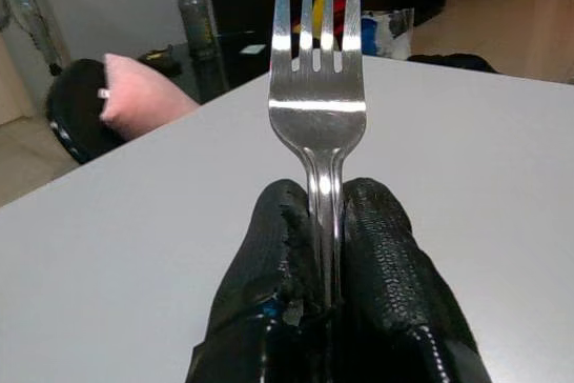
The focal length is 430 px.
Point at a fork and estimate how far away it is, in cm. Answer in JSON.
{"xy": [315, 104], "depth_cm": 11.6}
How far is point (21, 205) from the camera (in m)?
0.393
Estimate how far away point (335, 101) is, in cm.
11.7
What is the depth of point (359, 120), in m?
0.114
